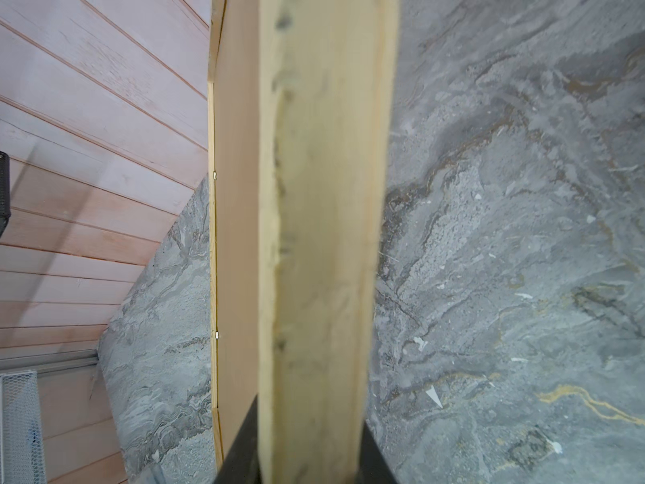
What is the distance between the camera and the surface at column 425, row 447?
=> Estimated at 279 millimetres.
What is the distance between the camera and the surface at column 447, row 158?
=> Estimated at 316 millimetres.
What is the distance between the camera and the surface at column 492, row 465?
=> Estimated at 255 millimetres.
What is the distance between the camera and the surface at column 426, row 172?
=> Estimated at 323 millimetres.
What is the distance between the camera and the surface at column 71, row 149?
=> Estimated at 362 millimetres.
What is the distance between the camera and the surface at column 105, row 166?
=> Estimated at 402 millimetres.
